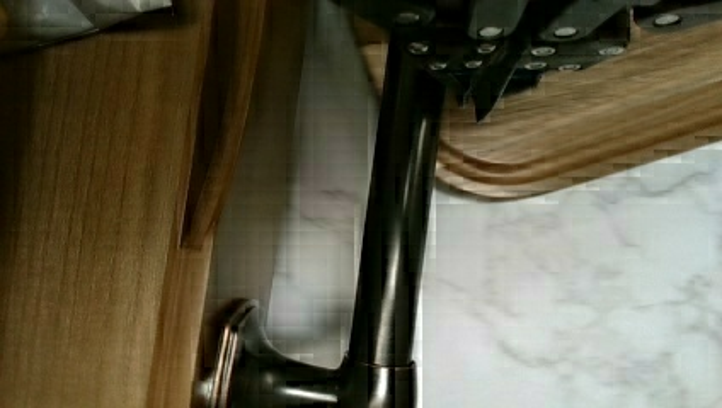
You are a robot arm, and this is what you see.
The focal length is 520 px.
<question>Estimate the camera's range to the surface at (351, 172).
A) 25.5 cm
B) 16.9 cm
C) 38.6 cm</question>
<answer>A) 25.5 cm</answer>
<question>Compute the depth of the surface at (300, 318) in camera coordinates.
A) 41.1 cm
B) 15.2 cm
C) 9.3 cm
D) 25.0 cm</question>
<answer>D) 25.0 cm</answer>
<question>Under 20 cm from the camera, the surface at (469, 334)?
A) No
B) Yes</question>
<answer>A) No</answer>
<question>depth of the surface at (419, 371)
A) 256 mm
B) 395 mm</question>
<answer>A) 256 mm</answer>
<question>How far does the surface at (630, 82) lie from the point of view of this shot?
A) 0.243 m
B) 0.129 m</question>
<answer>A) 0.243 m</answer>
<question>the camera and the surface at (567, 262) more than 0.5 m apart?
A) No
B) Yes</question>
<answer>A) No</answer>
